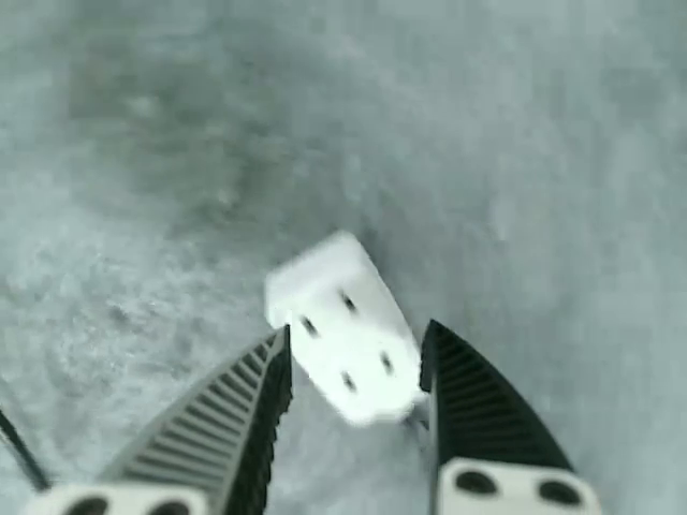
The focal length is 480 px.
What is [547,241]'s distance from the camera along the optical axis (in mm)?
147

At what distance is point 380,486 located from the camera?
17.9cm

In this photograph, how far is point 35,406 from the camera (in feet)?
0.56

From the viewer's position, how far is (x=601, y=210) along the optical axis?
143mm

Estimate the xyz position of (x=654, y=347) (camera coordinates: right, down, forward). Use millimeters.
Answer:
(101, 29, 157)

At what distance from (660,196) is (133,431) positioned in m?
0.19

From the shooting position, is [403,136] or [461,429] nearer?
[461,429]

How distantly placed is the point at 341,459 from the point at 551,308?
0.297ft

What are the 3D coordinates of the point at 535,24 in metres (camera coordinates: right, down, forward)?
(0.051, -0.061, 0.128)

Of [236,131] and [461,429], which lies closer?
[461,429]

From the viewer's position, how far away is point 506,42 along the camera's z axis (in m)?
0.13

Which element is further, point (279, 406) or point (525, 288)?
point (525, 288)

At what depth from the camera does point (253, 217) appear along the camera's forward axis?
0.15 m

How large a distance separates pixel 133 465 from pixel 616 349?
5.75 inches

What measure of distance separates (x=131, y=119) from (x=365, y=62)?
0.07 meters

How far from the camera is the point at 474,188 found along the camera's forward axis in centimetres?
14.2

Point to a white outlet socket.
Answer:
(346, 321)

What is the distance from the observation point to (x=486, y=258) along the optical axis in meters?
0.15
